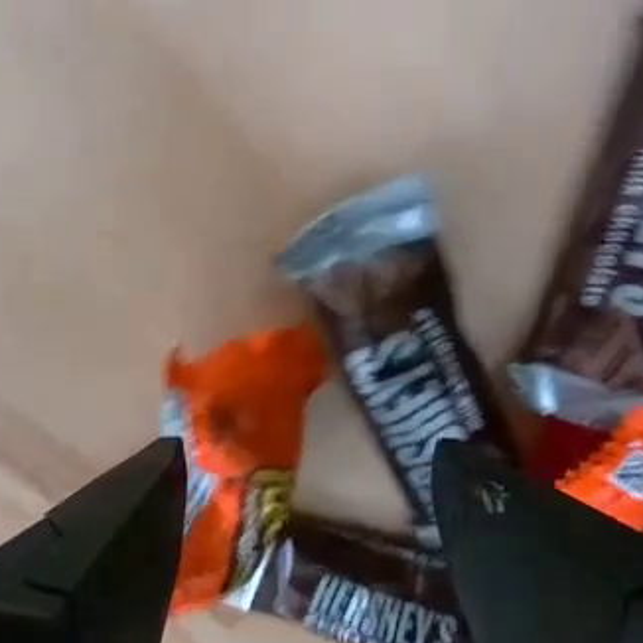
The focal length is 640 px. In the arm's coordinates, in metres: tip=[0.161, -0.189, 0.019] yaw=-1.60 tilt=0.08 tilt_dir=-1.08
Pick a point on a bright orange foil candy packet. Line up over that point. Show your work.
Bright orange foil candy packet: pixel (235, 411)
Going straight down, the gripper lands at: (304, 429)
Gap right in the picture ≈ -0.013 m
Gap up in the picture ≈ 0.007 m
Picture right, in the arm's axes = (cos(yaw), sin(yaw)) = (cos(-1.60), sin(-1.60)) = (-0.029, -1.000)
Picture up, in the arm's axes = (-sin(yaw), cos(yaw)) = (1.000, -0.029)
Move = gap right * picture right + gap up * picture up = -0.013 * (-0.029, -1.000) + 0.007 * (1.000, -0.029) = (0.007, 0.013) m
New position = tip + move = (0.161, -0.189) + (0.007, 0.013) = (0.168, -0.176) m
Distance to move = sqrt(0.007^2 + 0.013^2) = 0.015 m
Lined up before moving (within 0.02 m)? 0.015 < 0.02, so yes
